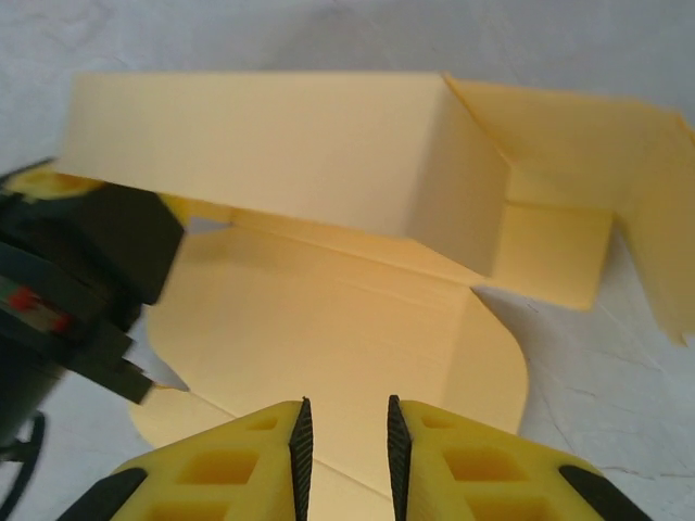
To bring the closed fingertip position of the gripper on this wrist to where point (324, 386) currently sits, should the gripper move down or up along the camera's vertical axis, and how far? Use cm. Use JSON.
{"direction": "down", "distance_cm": 2.8}

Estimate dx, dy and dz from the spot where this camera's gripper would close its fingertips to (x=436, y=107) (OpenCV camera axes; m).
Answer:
(0.019, -0.069, 0.002)

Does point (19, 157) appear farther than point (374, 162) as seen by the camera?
Yes

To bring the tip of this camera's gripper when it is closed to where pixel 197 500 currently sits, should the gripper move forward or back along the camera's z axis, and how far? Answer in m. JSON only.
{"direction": "back", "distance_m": 0.036}

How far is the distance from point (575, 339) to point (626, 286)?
0.027m

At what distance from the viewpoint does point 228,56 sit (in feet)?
0.857

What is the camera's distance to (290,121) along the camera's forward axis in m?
0.110

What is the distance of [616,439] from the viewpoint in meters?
0.158

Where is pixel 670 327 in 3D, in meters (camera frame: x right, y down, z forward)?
(0.118, 0.024, 0.152)

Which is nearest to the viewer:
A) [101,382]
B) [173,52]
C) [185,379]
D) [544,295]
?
[101,382]

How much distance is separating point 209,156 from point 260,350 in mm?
139

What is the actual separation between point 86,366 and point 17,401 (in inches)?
1.17

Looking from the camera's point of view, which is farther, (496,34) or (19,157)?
(19,157)

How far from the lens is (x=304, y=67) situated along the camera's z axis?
0.234m

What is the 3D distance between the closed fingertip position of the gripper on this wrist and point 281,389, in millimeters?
143

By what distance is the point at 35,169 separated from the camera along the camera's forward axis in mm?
169

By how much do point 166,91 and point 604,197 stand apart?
15.6 cm

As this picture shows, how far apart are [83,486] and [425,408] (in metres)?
0.322

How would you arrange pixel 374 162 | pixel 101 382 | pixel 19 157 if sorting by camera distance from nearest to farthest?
pixel 374 162 < pixel 101 382 < pixel 19 157

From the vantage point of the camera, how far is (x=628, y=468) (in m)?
0.155

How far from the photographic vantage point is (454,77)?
0.194m

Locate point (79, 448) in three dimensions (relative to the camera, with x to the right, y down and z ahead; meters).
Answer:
(-0.189, 0.134, 0.304)

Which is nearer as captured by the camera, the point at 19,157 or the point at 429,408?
the point at 429,408

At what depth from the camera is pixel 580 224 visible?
0.540ft

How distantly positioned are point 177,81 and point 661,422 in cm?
20.1

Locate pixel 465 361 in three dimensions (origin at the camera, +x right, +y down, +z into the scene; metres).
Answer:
(0.053, 0.043, 0.185)

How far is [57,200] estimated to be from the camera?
5.71 inches
